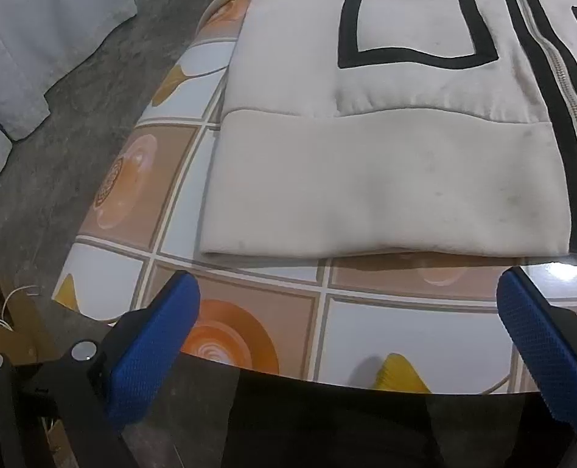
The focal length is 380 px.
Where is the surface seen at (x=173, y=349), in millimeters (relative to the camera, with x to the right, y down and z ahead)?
(-33, 33, 98)

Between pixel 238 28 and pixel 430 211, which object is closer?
pixel 430 211

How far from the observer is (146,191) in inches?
9.07

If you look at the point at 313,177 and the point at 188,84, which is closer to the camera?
the point at 313,177

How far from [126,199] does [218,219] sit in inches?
3.08

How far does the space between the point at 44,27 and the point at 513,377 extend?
1.49 m

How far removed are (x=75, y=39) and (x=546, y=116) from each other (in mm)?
1508

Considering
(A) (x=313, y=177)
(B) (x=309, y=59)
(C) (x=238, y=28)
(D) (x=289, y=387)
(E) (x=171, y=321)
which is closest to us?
(E) (x=171, y=321)

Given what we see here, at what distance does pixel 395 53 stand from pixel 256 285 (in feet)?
0.60

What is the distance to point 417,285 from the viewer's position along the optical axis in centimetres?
17.6

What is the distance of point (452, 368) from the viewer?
15.9cm

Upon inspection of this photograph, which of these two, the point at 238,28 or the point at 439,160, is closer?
the point at 439,160

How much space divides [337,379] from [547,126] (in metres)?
0.19

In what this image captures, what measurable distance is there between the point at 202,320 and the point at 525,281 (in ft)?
0.51

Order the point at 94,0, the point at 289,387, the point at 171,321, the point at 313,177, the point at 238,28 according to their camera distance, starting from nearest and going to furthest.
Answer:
the point at 171,321 < the point at 289,387 < the point at 313,177 < the point at 238,28 < the point at 94,0

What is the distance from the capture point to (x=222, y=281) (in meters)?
0.20

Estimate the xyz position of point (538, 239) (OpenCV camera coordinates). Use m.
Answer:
(0.127, 0.007, 0.162)

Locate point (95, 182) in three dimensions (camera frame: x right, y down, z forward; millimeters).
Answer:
(-534, -119, 922)

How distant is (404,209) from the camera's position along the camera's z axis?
0.594ft

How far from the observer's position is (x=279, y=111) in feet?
0.75

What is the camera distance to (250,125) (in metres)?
0.22

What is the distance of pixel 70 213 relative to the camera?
0.89m

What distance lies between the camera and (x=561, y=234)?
15.9 centimetres
